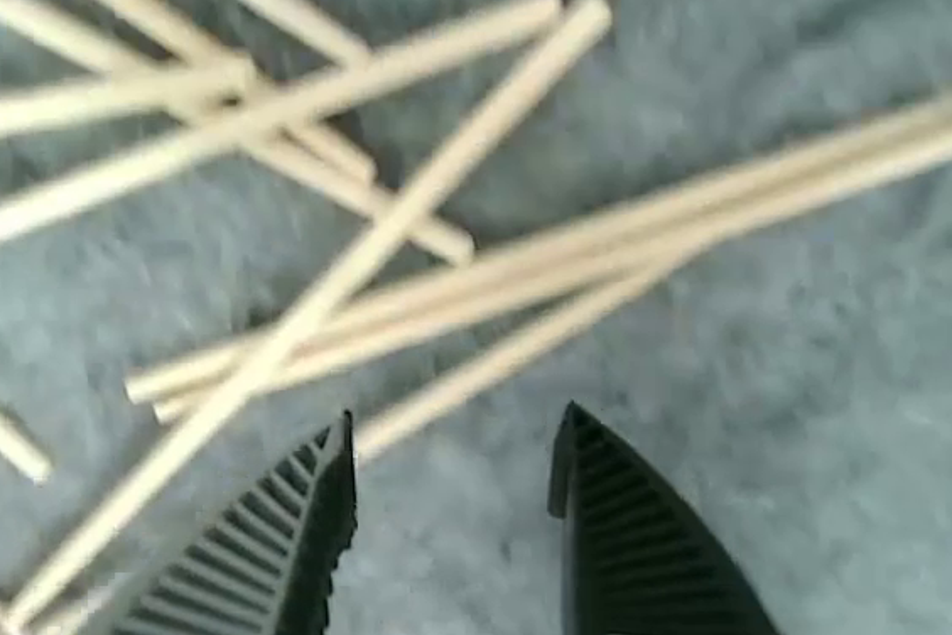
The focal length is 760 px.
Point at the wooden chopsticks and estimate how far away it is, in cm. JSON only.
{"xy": [390, 225], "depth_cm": 16.2}
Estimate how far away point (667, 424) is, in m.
0.18
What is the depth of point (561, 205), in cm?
16.1
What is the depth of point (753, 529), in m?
0.19
